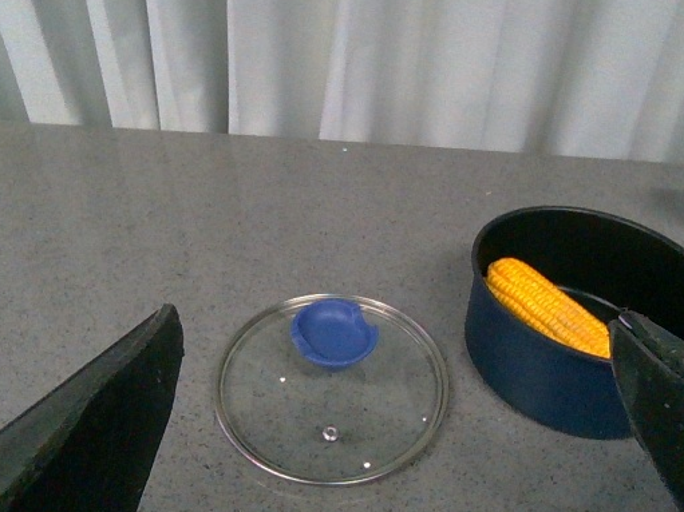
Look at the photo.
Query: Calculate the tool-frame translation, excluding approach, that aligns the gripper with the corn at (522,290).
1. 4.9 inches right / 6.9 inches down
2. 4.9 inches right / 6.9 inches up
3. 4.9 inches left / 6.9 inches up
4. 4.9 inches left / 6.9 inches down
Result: 1.
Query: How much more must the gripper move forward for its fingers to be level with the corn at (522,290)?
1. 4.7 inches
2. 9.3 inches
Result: 2.
